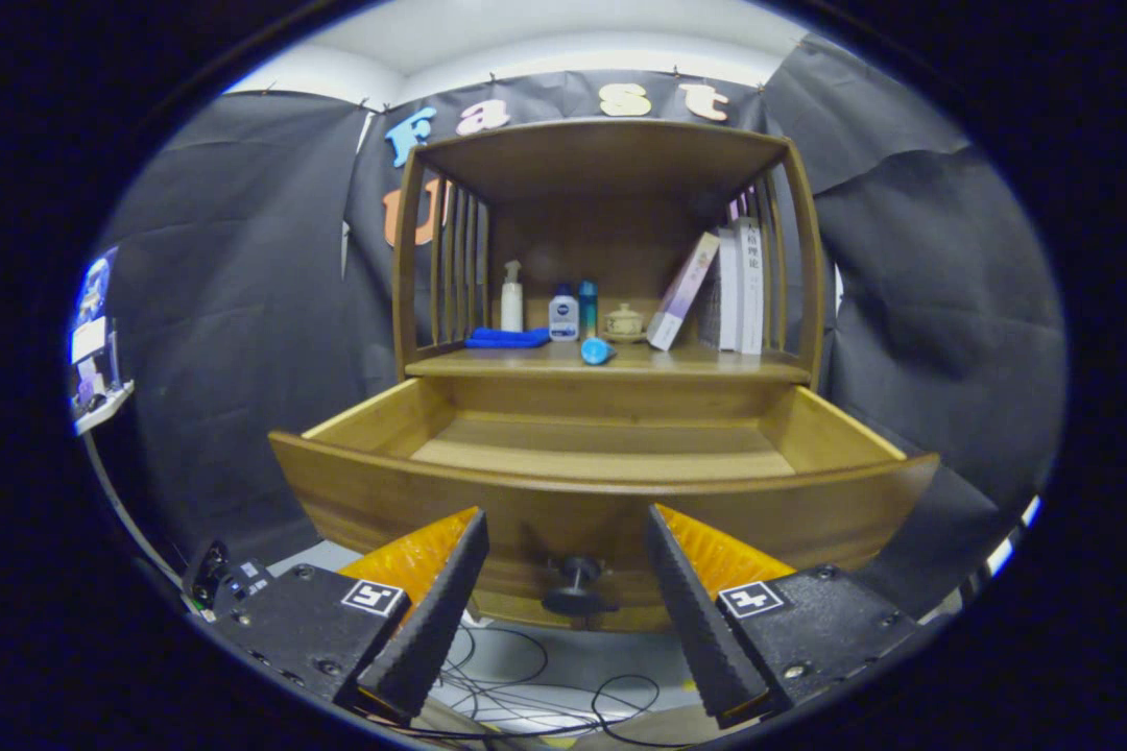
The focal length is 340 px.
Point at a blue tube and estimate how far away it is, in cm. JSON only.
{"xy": [594, 350], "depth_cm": 38.8}
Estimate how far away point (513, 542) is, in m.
0.169
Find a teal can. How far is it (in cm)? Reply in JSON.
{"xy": [588, 303], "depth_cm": 67.2}
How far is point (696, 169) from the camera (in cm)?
44.8
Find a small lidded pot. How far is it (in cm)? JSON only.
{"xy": [624, 321], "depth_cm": 62.2}
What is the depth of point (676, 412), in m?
0.483
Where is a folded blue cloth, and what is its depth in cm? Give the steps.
Pixel: (507, 338)
Endpoints: (469, 338), (549, 338)
Apparent size = 549 - 469 = 80 px
True size ≈ 14.9 cm
Distance = focal length × true size / apparent size = 340 × 14.9 / 80 = 63.3 cm
